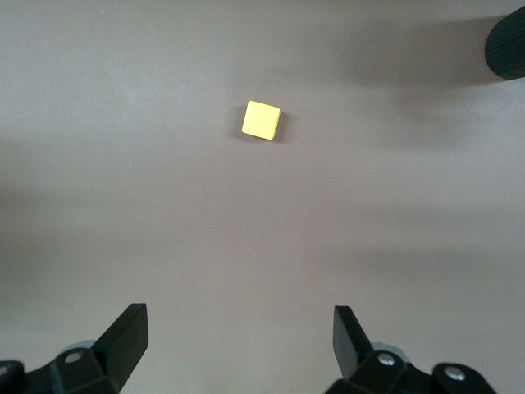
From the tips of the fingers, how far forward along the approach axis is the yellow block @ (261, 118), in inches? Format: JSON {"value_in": 13.5}
